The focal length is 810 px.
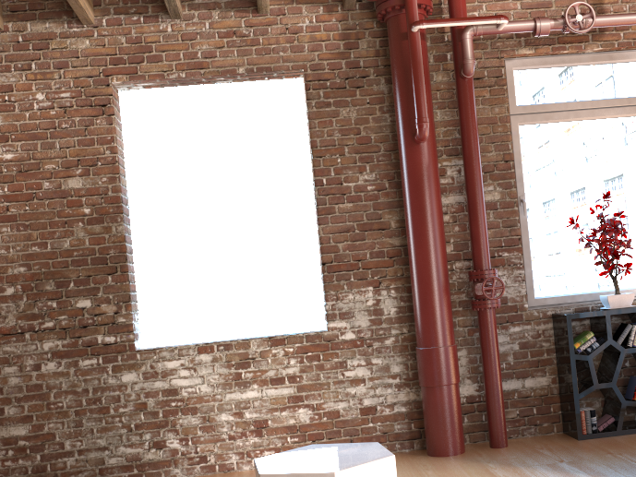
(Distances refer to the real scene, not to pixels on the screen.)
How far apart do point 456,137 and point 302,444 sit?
2373 mm

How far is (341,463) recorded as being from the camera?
3.10 meters

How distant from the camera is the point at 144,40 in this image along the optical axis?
5.65m

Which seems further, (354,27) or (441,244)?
(354,27)

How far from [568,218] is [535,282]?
522 millimetres

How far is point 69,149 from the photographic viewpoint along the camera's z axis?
5590mm

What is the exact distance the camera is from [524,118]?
19.0ft

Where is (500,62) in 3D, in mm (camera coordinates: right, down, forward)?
(1286, -1241, 5728)

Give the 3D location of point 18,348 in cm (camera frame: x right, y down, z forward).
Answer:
(-196, 73, 548)

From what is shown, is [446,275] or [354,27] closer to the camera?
[446,275]

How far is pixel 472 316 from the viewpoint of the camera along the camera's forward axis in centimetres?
560

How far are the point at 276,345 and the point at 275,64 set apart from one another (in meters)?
1.93

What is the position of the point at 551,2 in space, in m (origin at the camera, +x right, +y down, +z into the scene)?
(1.65, -1.68, 5.77)

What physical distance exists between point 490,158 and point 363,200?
0.95 m

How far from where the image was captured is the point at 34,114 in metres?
5.59

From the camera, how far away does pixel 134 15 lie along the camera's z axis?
223 inches

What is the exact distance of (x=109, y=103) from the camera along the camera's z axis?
5.61 metres

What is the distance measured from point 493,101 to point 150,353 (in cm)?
293

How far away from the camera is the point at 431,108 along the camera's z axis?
17.8 feet

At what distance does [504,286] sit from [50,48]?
3406mm
